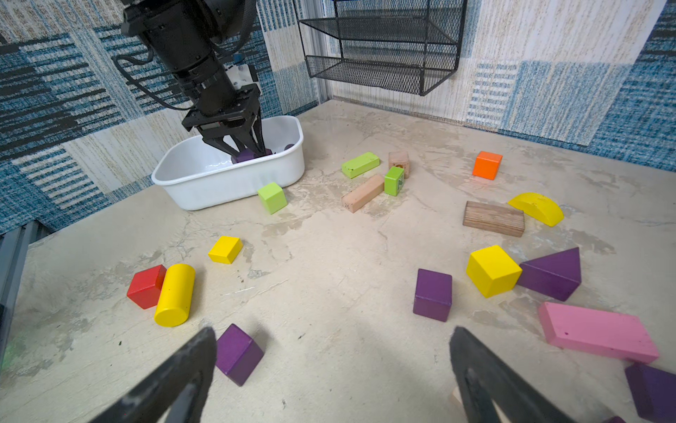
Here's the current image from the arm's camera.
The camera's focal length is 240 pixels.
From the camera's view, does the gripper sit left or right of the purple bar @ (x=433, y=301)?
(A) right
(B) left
(B) left
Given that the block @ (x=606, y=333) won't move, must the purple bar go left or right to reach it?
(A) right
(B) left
(A) right
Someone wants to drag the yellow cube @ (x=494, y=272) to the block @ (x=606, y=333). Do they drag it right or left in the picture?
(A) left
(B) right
(B) right
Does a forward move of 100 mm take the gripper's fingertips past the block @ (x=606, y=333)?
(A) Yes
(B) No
(A) Yes
